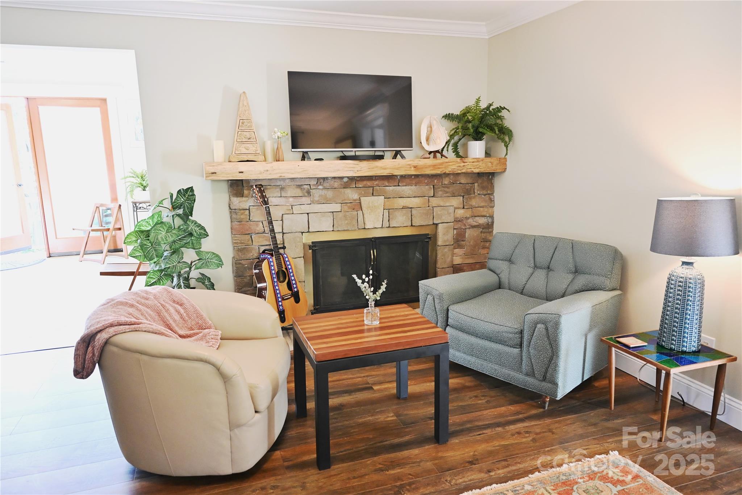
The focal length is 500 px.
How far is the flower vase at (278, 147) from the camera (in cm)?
367.2
